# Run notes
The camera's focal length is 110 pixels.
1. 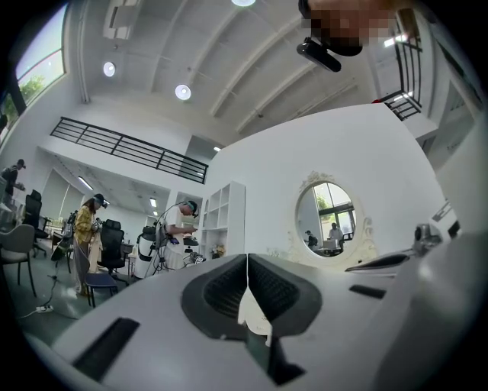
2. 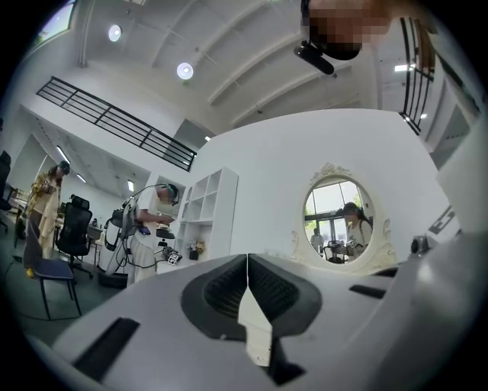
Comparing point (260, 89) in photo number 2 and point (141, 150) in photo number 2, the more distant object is point (260, 89) in photo number 2.
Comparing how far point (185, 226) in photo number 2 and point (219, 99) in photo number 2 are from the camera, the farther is point (219, 99) in photo number 2.
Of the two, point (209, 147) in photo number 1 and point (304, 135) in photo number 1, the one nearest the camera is point (304, 135) in photo number 1.
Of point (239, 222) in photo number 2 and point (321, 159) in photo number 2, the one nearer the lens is point (321, 159) in photo number 2.
